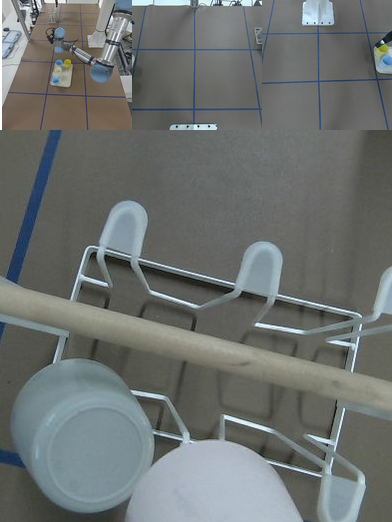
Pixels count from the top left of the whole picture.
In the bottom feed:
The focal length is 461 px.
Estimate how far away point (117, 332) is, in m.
0.201
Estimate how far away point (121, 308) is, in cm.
37.3
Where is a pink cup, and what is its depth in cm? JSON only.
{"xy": [221, 510], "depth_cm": 14.2}
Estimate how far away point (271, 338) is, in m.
0.376
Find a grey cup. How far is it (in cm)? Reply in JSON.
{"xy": [86, 446], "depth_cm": 21.1}
